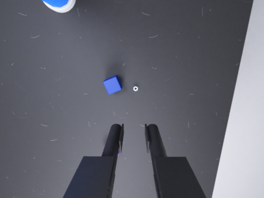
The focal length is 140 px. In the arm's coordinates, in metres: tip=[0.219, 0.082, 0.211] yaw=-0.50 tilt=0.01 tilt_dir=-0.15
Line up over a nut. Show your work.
Nut: at (134, 89)
Spot straight below the gripper: (133, 82)
Gap right in the picture ≈ 0.003 m
Gap up in the picture ≈ -0.024 m
Picture right, in the arm's axes = (cos(yaw), sin(yaw)) = (cos(-0.50), sin(-0.50)) = (0.878, -0.479)
Picture up, in the arm's axes = (-sin(yaw), cos(yaw)) = (0.479, 0.878)
Move = gap right * picture right + gap up * picture up = 0.003 * (0.878, -0.479) + (-0.024) * (0.479, 0.878) = (-0.009, -0.023) m
Target = tip + move = (0.219, 0.082) + (-0.009, -0.023) = (0.210, 0.059) m
Distance to move = sqrt((-0.009)^2 + (-0.023)^2) = 0.025 m
Lined up before the move (within 0.02 m)? 0.025 >= 0.02, so no
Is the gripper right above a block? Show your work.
Block: at (112, 84)
Spot straight below the gripper: (133, 82)
Gap right in the picture ≈ -0.061 m
Gap up in the picture ≈ 0.000 m
Picture right, in the arm's axes = (cos(yaw), sin(yaw)) = (cos(-0.50), sin(-0.50)) = (0.878, -0.479)
Picture up, in the arm's axes = (-sin(yaw), cos(yaw)) = (0.479, 0.878)
Move = gap right * picture right + gap up * picture up = -0.061 * (0.878, -0.479) + 0.000 * (0.479, 0.878) = (-0.054, 0.029) m
Target = tip + move = (0.219, 0.082) + (-0.054, 0.029) = (0.165, 0.111) m
Distance to move = sqrt((-0.054)^2 + 0.029^2) = 0.061 m
Lined up (within 0.02 m)? 0.061 >= 0.02, so no
